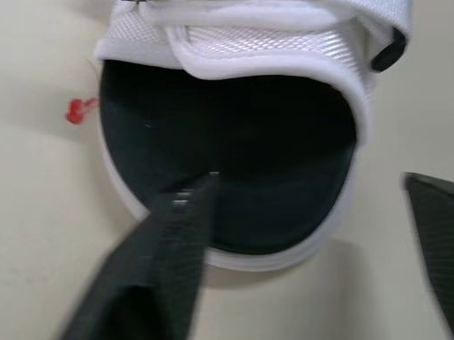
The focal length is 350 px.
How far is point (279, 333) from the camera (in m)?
0.098
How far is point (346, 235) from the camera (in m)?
0.117
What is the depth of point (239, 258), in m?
0.104
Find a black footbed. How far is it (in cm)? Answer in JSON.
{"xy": [285, 196], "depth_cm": 10.7}
